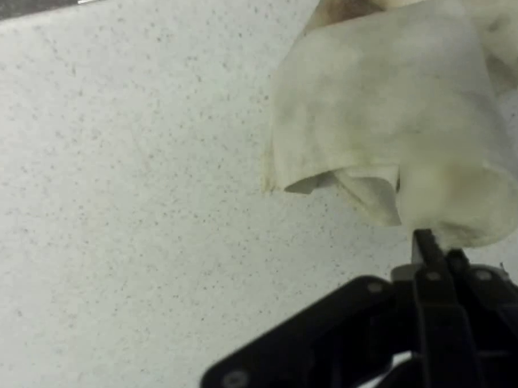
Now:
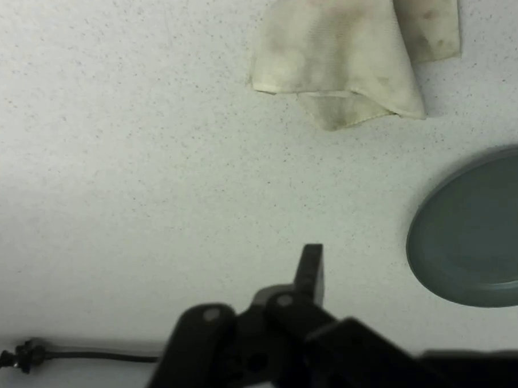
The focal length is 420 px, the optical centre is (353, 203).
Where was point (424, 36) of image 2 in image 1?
[496, 55]
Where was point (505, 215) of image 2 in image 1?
out of view
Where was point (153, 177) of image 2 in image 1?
[160, 360]
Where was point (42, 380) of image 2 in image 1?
out of view
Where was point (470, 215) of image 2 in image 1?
out of view
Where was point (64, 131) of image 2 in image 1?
[23, 331]
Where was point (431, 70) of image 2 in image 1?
[515, 101]
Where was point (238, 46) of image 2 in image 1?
[241, 144]
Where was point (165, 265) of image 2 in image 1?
out of view
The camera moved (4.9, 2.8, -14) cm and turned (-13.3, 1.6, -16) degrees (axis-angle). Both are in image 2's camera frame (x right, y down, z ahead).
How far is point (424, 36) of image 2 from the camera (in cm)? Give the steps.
Same point in image 1: (496, 55)
Lens distortion: small
With the camera's turn undone = (496, 55) rotated by (13.3, -1.6, 16) degrees = (550, -12)
Parallax in x = 550 - 424 = 126 px
Pixels from centre = 550 - 353 = 197 px
Depth = (focal length · move right - pixels from centre · move ahead) / parallax = (420 · 4.9 - 197 · (-14)) / 126 = (2058 - (-2758)) / 126 = 4816 / 126 = 38.2 cm
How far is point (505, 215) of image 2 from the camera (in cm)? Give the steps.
Same point in image 1: out of view, so can't triangulate
Depth ≈ 51.8 cm
